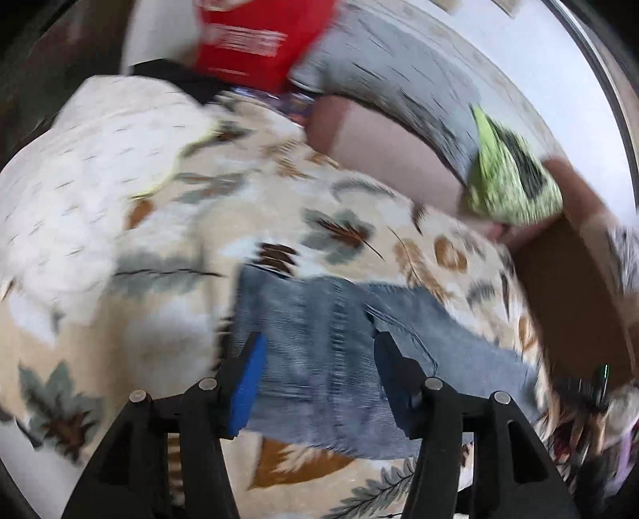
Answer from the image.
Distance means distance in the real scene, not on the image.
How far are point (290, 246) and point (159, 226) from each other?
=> The direct distance between point (290, 246) and point (159, 226) works out to 183 mm.
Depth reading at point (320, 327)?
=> The picture puts point (320, 327) at a depth of 247 mm.
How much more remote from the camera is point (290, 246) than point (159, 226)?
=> The depth of point (290, 246) exceeds that of point (159, 226) by 79 mm.
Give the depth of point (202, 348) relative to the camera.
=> The range from the camera to point (202, 348) is 210 mm.
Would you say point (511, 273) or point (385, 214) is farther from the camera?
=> Comparing point (385, 214) and point (511, 273), the more distant object is point (511, 273).
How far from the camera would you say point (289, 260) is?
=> Along the camera's viewing axis, point (289, 260) is 326 mm out.
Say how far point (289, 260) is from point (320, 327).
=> Going straight from point (289, 260) to point (320, 327) covers 114 mm.
